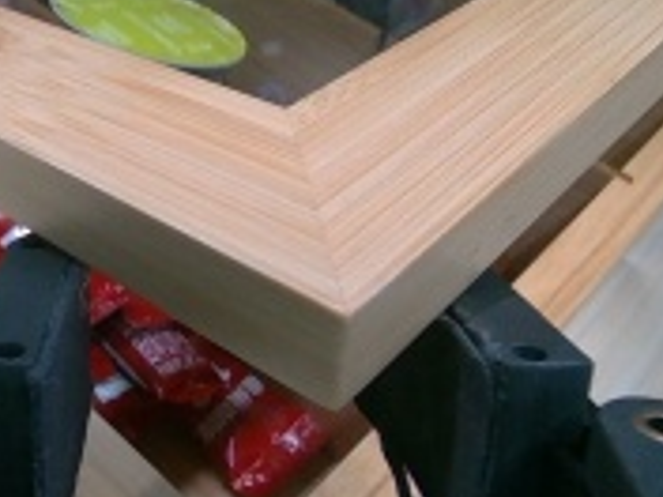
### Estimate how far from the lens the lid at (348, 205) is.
Around 3.3 inches

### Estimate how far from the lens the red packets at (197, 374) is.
Around 7.2 inches

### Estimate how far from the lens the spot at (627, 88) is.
Around 4.2 inches

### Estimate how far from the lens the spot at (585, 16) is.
Around 4.8 inches

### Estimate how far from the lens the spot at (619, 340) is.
Around 11.0 inches

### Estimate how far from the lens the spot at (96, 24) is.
Around 7.7 inches

